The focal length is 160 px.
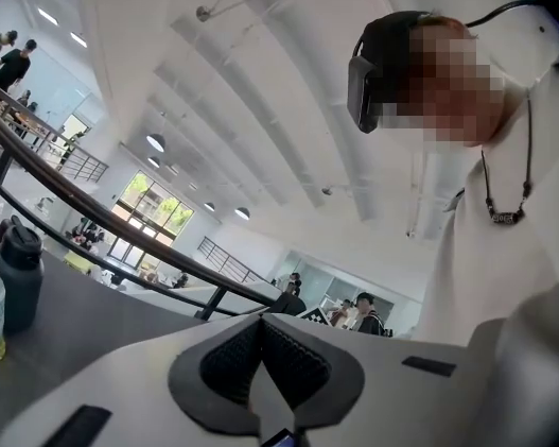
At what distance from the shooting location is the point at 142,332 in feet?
1.191

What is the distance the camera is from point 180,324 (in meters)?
0.569

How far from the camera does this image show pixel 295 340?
0.225ft

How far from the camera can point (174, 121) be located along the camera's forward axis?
3.035 metres

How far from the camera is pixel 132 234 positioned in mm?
523

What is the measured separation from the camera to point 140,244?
552mm

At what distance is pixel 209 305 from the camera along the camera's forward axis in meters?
0.853

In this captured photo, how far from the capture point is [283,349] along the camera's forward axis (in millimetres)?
74
